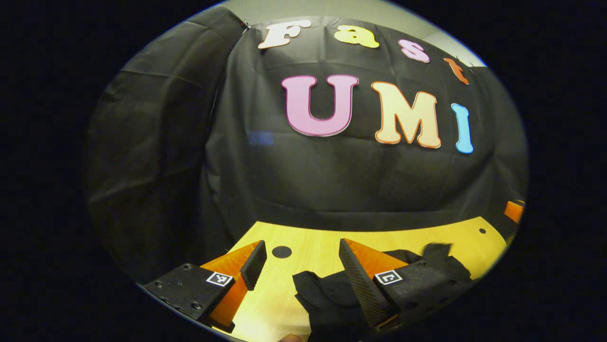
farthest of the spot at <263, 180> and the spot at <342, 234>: the spot at <263, 180>
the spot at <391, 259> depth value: 8.3 cm
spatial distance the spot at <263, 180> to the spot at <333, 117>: 41.0 cm
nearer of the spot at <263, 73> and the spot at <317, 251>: the spot at <317, 251>
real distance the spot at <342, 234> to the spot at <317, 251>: 11.4 cm
